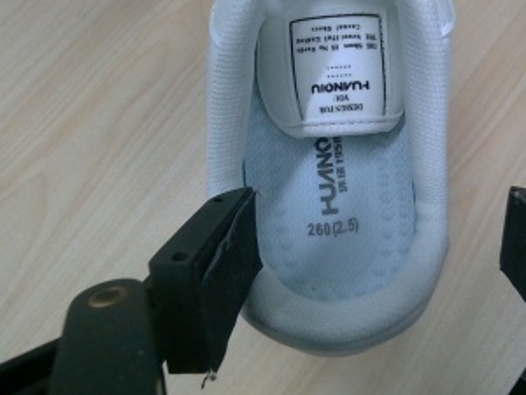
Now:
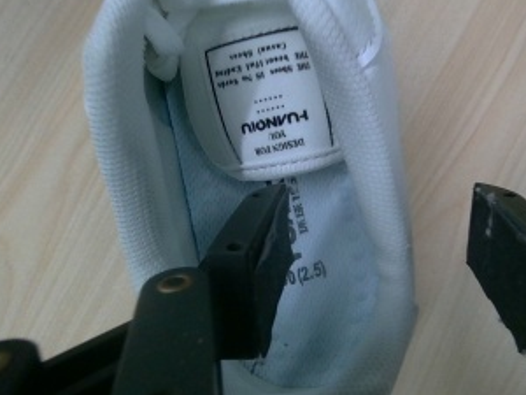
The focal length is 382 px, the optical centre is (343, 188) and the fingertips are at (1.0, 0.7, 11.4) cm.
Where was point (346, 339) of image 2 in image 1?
[369, 288]
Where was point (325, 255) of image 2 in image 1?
[359, 213]
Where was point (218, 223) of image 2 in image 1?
[267, 174]
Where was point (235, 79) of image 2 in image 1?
[313, 47]
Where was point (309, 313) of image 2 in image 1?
[338, 262]
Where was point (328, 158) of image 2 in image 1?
[379, 125]
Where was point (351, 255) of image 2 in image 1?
[382, 216]
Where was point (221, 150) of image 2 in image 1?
[287, 107]
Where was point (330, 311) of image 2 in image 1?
[357, 262]
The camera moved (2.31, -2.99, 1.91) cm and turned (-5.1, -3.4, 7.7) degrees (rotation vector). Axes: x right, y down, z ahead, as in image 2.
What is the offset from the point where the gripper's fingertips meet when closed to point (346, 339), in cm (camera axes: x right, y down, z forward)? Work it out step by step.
Match in image 1: (369, 288)
Lens distortion: small
Without the rotation = (369, 288) rotated by (5.1, 3.4, -7.7) degrees = (402, 247)
Shift in y = 247 - 339 = -92 px
Pixels from centre = 247 - 188 = 59 px
Depth = (focal length * move down - pixels from centre * move ahead) / shift = (382 * (-2.99) - 59 * 1.91) / (-92) = (-1142.18 - 112.69) / (-92) = -1254.87 / (-92) = 13.6 cm
Right of the camera = (x - centre x) * depth / focal length = (346 - 343) * 13.6 / 382 = 0.1 cm
Down from the camera = (y - centre y) * depth / focal length = (339 - 188) * 13.6 / 382 = 5.4 cm
Offset = (right, down, depth) - fingertips = (0.1, 5.4, 13.6) - (1.0, 0.7, 11.4) = (-0.9, 4.7, 2.2) cm
Is that point where the fingertips would close? no
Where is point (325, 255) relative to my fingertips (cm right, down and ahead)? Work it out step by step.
Match in image 1: (359, 213)
Lens distortion: small
Without the rotation = (359, 213) rotated by (5.1, 3.4, -7.7) degrees = (383, 175)
Shift in y = 175 - 255 = -80 px
Pixels from centre = 175 - 188 = -13 px
Depth = (focal length * move down - pixels from centre * move ahead) / shift = (382 * (-2.99) - (-13) * 1.91) / (-80) = (-1142.18 - (-24.83)) / (-80) = -1117.35 / (-80) = 14.0 cm
Right of the camera = (x - centre x) * depth / focal length = (325 - 343) * 14.0 / 382 = -0.7 cm
Down from the camera = (y - centre y) * depth / focal length = (255 - 188) * 14.0 / 382 = 2.5 cm
Offset = (right, down, depth) - fingertips = (-0.7, 2.5, 14.0) - (1.0, 0.7, 11.4) = (-1.7, 1.8, 2.6) cm
Is that point where the fingertips would close? no
